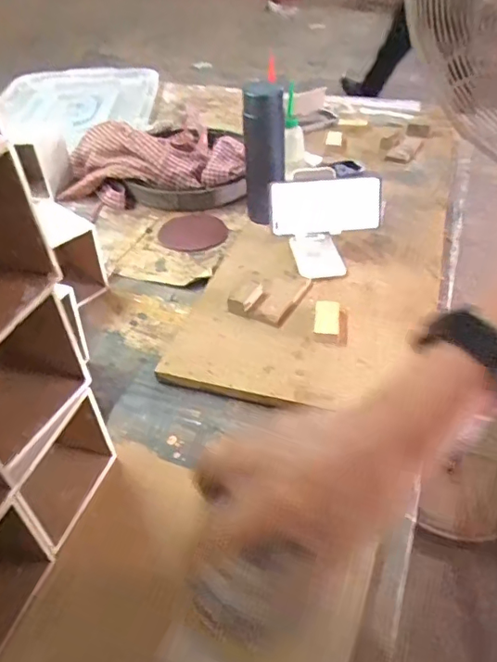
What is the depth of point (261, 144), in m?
0.782
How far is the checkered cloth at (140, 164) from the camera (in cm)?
99.5
